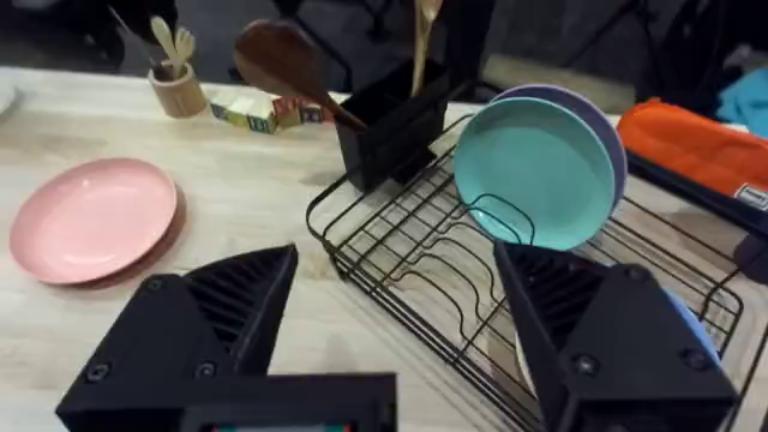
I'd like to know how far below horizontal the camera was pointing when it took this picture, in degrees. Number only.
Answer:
55
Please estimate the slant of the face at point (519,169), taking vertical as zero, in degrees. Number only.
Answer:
19
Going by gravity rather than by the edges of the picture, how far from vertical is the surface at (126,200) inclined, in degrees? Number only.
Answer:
89
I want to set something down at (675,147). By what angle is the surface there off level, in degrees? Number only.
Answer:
76
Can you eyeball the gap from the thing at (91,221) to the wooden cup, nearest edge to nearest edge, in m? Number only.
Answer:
0.098
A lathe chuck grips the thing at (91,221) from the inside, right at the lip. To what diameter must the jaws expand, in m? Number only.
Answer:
0.162
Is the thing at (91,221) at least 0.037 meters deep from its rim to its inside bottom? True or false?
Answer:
false
